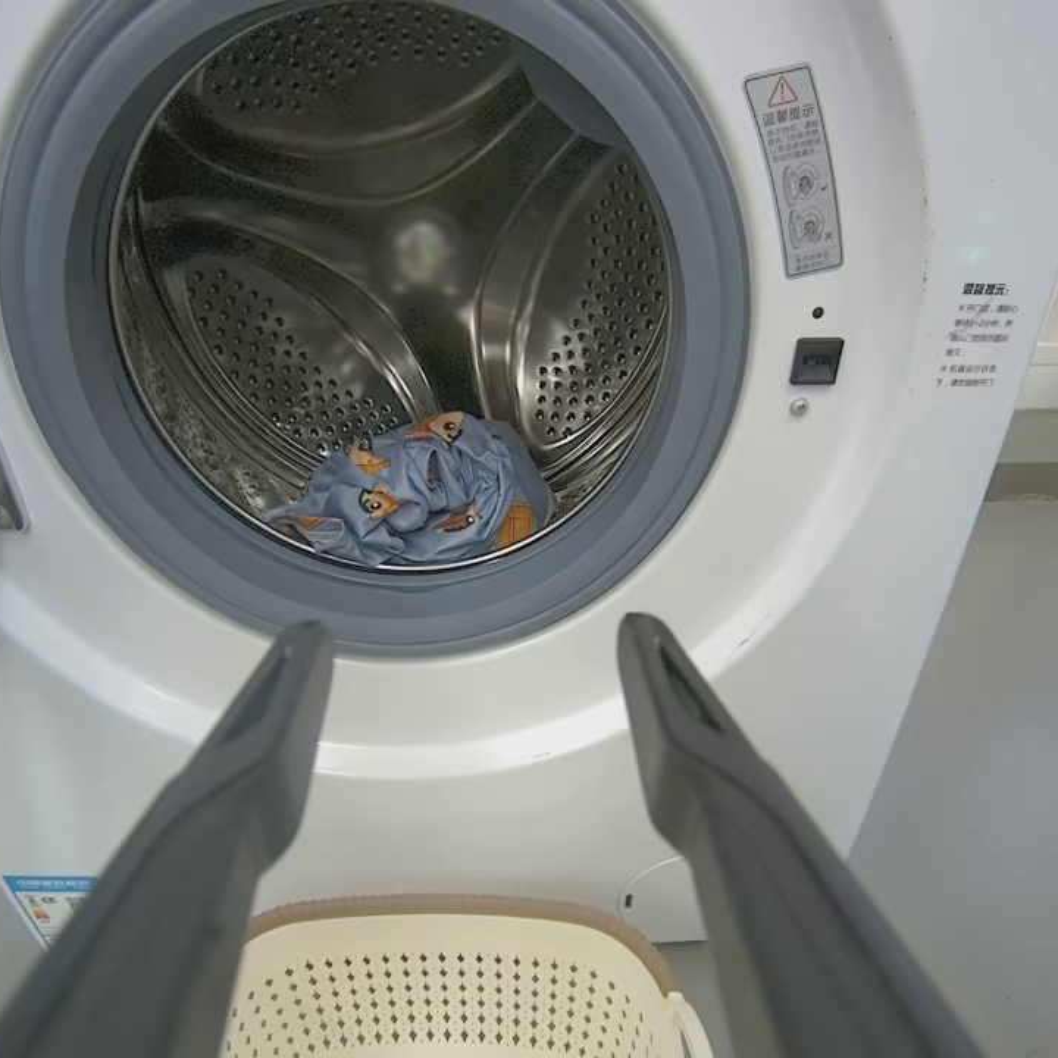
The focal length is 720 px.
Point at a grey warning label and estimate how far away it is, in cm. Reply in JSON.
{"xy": [781, 93], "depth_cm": 27.3}
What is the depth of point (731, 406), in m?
0.336
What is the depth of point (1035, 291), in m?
0.296
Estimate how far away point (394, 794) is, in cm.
42.6
